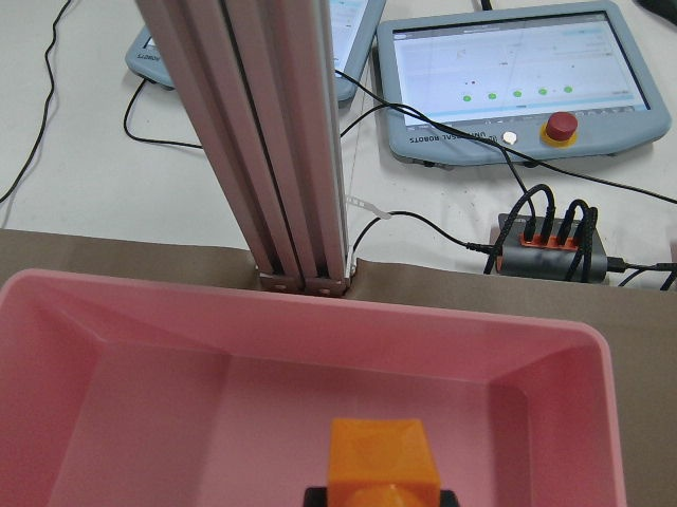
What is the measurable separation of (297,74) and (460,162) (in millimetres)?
366

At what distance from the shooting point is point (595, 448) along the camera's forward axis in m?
0.231

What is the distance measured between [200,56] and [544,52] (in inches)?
20.51

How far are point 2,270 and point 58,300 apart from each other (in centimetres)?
14.5

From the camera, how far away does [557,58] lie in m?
0.575

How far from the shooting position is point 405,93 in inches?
22.17

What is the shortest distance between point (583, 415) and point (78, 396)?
314 mm

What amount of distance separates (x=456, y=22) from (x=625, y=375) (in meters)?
0.469

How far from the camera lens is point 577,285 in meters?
0.361

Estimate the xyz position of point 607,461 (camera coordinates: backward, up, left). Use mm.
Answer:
(-218, -94, -120)

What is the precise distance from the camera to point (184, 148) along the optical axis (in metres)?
0.587

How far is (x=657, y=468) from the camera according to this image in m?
0.302

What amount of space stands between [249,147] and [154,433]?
21.5cm

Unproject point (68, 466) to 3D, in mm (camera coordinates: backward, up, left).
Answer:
(-320, -141, 178)

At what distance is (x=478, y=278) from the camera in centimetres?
36.8

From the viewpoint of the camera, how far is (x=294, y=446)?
1.040 ft

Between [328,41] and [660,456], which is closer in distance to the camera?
[328,41]

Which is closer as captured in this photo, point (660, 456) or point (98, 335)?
point (660, 456)

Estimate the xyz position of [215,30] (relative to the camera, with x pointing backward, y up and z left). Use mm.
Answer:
(-167, 76, 43)

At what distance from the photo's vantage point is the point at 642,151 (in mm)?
544

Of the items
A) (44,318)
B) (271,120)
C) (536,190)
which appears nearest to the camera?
(271,120)

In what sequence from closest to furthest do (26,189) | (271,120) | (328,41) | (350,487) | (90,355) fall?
(350,487) → (328,41) → (271,120) → (90,355) → (26,189)
